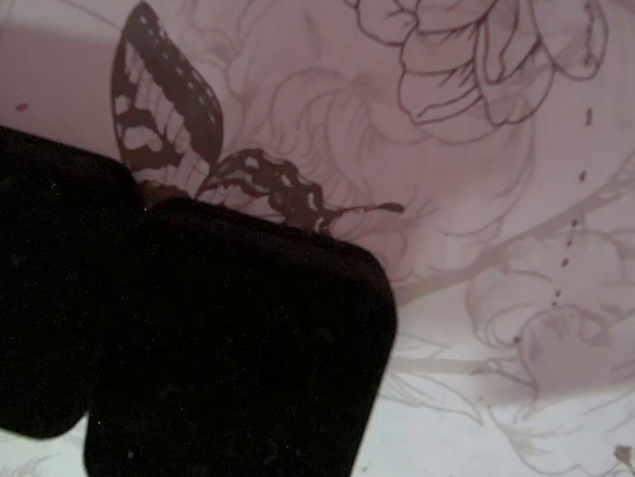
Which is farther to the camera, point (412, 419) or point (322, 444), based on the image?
point (412, 419)

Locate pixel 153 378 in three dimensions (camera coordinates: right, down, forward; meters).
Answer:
(-0.030, 0.024, 0.089)

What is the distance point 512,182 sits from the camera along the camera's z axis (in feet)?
0.34

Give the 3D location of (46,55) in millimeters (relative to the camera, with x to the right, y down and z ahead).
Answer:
(-56, -35, 98)

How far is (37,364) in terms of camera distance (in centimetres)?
8.9

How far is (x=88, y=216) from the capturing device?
84 mm

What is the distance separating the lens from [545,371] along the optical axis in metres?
0.11

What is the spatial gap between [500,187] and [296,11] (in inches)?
2.02

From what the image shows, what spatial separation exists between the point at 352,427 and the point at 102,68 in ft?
0.27

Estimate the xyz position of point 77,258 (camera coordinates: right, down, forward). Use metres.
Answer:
(-0.043, 0.003, 0.084)

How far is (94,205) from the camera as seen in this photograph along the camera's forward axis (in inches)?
3.31

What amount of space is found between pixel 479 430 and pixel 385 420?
0.02m

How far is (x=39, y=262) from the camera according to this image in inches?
3.31

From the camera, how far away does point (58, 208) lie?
0.271 ft

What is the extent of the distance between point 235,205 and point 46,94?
0.04 meters

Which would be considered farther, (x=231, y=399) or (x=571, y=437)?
(x=571, y=437)

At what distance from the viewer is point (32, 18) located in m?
0.10

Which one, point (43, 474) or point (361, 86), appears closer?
point (361, 86)

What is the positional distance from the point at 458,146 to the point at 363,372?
45 mm

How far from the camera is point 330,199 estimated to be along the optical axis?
104 millimetres

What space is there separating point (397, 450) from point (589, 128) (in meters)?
0.08
